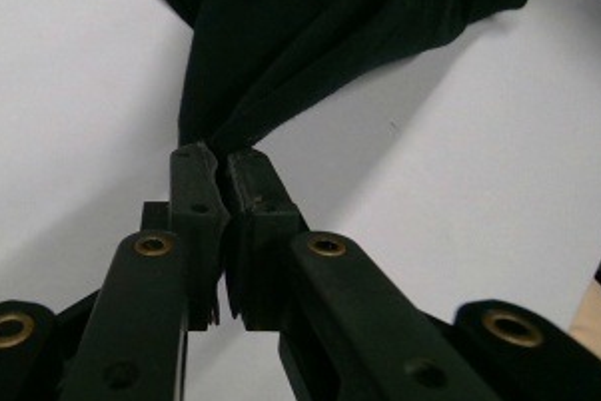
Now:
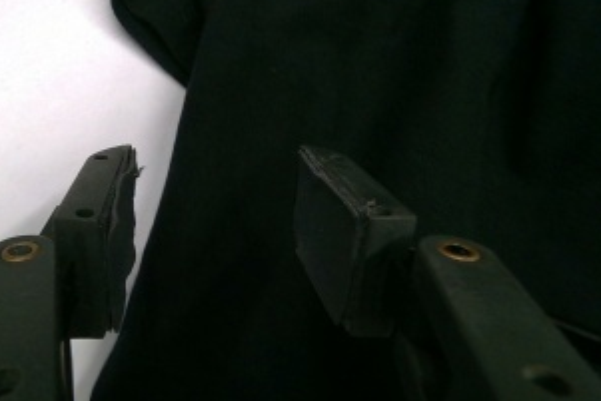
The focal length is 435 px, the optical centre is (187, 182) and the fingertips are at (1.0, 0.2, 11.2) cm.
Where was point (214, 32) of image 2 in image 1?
out of view
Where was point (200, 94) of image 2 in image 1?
[202, 46]
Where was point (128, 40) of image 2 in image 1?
out of view
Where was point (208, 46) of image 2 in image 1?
[211, 1]
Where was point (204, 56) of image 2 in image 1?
[207, 13]
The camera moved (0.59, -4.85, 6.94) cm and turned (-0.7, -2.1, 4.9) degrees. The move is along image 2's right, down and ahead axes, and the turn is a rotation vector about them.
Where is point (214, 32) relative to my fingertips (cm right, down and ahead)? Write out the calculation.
Same point in image 1: out of view, so can't triangulate
Depth ≈ 15.2 cm
Right of the camera = (x - centre x) · depth / focal length = (214 - 187) · 15.2 / 435 = 0.9 cm
Down from the camera = (y - centre y) · depth / focal length = (32 - 182) · 15.2 / 435 = -5.2 cm
From the fingertips = (right, down, depth) - fingertips = (0.9, -5.2, 15.2) - (1.0, 0.2, 11.2) = (-0.1, -5.4, 4.0) cm
Between the fingers? no
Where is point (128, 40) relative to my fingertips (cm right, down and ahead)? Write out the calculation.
Same point in image 1: out of view, so can't triangulate
Depth ≈ 16.3 cm
Right of the camera = (x - centre x) · depth / focal length = (128 - 187) · 16.3 / 435 = -2.2 cm
Down from the camera = (y - centre y) · depth / focal length = (40 - 182) · 16.3 / 435 = -5.3 cm
From the fingertips = (right, down, depth) - fingertips = (-2.2, -5.3, 16.3) - (1.0, 0.2, 11.2) = (-3.2, -5.5, 5.1) cm
Between the fingers? no
